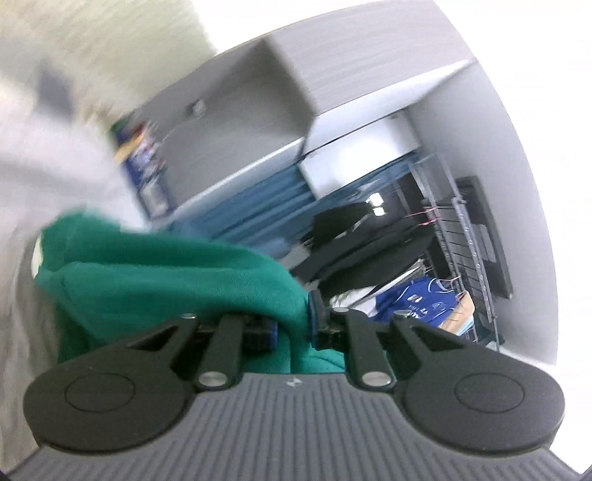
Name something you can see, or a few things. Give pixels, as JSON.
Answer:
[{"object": "green garment", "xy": [166, 281]}]

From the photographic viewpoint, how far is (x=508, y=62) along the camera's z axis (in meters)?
1.00

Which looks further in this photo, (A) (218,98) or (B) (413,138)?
(B) (413,138)

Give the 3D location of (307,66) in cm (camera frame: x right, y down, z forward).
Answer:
(3.0, -74.4, 107.8)

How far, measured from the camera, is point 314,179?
223.6cm

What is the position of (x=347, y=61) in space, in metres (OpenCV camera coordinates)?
(0.214, -0.798, 1.100)

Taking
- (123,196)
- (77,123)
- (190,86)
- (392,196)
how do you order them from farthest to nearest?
(392,196), (190,86), (123,196), (77,123)

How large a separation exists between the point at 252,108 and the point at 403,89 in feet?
2.75

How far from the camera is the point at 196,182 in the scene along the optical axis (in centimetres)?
143.9

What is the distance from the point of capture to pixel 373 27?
3.607 ft

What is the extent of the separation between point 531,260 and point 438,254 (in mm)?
841

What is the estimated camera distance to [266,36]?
3.395 ft

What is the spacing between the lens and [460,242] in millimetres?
2003

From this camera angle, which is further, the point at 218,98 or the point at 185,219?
the point at 185,219

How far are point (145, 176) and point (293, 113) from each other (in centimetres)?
84.8

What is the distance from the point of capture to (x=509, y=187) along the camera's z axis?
152.7 centimetres

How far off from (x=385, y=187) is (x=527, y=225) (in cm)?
121.7

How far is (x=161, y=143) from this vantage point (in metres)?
1.36
